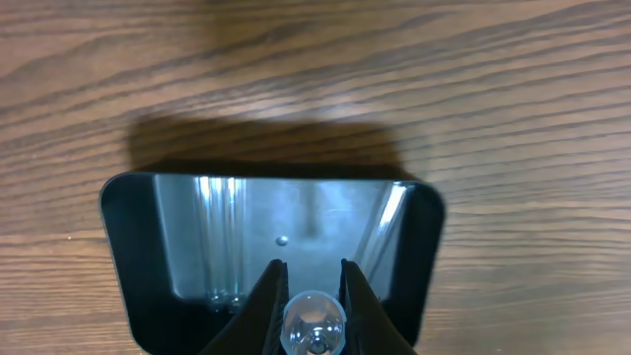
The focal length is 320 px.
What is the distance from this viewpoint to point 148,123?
0.194 metres

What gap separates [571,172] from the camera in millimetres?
215

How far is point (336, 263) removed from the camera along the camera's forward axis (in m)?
0.232

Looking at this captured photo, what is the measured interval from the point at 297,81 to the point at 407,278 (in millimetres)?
146

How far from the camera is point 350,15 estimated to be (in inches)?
7.00

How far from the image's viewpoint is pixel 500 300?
253mm

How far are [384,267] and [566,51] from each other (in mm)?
175

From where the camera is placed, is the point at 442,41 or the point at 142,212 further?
the point at 142,212

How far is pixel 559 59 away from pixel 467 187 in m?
0.091

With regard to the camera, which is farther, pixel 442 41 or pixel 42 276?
pixel 42 276

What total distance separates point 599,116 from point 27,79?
346 mm

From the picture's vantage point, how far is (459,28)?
18.1 cm

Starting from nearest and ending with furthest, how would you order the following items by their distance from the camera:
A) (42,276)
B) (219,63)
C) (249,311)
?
(249,311) < (219,63) < (42,276)

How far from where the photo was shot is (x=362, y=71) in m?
0.187

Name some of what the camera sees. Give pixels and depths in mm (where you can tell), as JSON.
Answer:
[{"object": "tray", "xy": [122, 247], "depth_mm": 189}, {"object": "test tube", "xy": [313, 321]}]

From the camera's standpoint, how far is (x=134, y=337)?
7.62 inches

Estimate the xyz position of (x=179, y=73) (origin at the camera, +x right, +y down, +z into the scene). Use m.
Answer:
(-0.077, -0.061, 0.184)

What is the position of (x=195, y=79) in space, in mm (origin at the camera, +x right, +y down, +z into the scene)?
(-68, -58, 185)
